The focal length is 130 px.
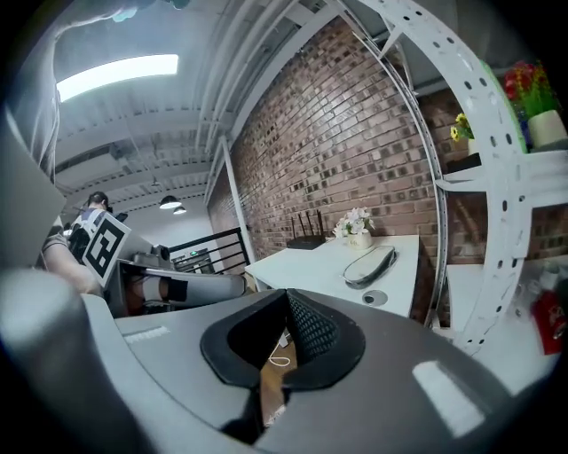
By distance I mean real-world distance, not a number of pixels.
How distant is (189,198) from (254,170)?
400.6 cm

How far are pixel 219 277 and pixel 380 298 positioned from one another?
370mm

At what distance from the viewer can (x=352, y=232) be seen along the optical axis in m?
0.555

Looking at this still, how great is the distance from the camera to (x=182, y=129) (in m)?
1.382

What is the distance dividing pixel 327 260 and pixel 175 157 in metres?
3.758

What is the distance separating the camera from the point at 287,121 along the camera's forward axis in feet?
3.287

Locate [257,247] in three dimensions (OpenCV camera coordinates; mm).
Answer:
(-476, 395, 2134)

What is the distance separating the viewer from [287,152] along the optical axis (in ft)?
3.613

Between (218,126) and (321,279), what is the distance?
2.422 meters

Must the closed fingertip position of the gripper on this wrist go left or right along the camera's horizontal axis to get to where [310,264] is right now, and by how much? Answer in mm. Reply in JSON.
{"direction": "right", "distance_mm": 119}

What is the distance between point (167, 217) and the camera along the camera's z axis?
3763 mm

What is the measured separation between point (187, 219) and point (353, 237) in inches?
208.88

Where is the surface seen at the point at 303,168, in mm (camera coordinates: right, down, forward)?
(131, -444, 1027)

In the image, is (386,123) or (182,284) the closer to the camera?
(182,284)

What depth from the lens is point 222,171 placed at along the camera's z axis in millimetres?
2740

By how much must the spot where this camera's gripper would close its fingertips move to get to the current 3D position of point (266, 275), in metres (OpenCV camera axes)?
(-0.091, 0.197, 0.511)

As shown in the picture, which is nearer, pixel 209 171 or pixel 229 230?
pixel 229 230

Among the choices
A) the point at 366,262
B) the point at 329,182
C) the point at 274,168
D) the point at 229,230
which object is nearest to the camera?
the point at 366,262

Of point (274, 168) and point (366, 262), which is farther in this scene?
point (274, 168)

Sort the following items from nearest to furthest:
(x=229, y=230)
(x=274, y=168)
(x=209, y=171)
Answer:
(x=274, y=168) < (x=229, y=230) < (x=209, y=171)

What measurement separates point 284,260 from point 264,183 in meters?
1.051

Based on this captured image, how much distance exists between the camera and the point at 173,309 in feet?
0.278

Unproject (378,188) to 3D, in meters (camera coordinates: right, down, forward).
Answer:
(0.506, -0.196, 0.641)

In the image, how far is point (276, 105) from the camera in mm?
1035

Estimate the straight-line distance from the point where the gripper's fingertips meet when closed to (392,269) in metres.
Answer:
0.463

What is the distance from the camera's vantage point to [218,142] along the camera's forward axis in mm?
2021

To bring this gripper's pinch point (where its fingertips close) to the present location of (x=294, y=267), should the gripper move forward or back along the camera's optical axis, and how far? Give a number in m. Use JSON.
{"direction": "forward", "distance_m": 0.527}
